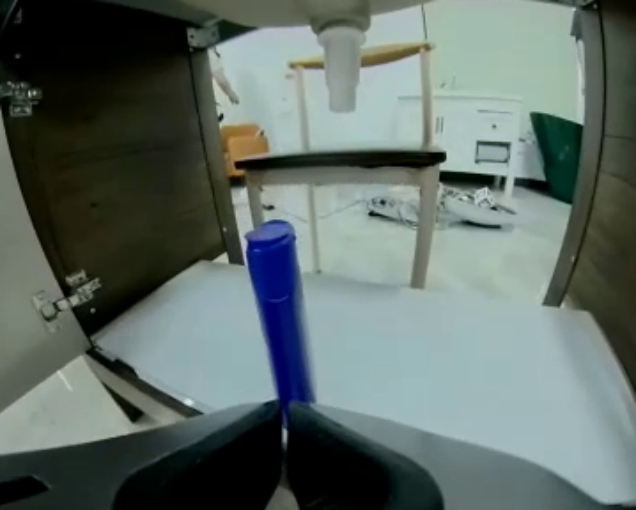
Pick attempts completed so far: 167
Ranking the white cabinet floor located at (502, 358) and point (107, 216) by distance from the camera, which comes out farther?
point (107, 216)

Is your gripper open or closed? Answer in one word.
Closed

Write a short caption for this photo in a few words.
Gripper holding a blue cylindrical object

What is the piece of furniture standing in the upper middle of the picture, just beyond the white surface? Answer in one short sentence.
It is a wooden chair with a dark seat.

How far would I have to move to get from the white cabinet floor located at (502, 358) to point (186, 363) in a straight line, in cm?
about 37.1 cm

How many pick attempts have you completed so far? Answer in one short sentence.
I have completed 167 pick attempts so far.

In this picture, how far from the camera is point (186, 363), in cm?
about 28.0 cm

